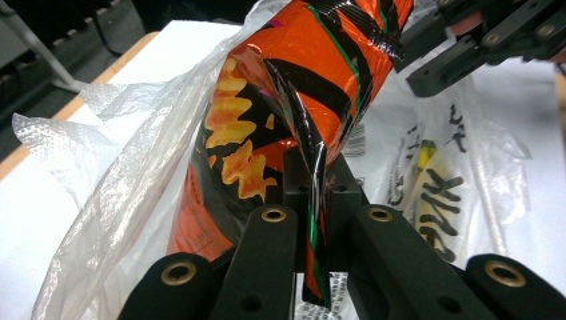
So how far away from us is pixel (231,135) in this picture (inches)? Answer: It's 4.7 inches away.
how far away is the snack packet at pixel (301,114) from the camera in this shot
[inches] Answer: 3.4 inches.
Looking at this photo, what's the depth of pixel (505,159) (inches)? Answer: About 9.5 inches.
What distance separates pixel (34,58) from the camera (inches)? Answer: It's roughly 65.6 inches from the lens.
camera to pixel (379,167) distance pls
[inches] Answer: It's 9.9 inches away.
What depth would a depth sensor at the camera report for pixel (466,31) (inches)? Answer: 7.9 inches.
Which is nearer to the camera, would you say: pixel (329,40) or pixel (43,292)? Answer: Pixel (329,40), I think.
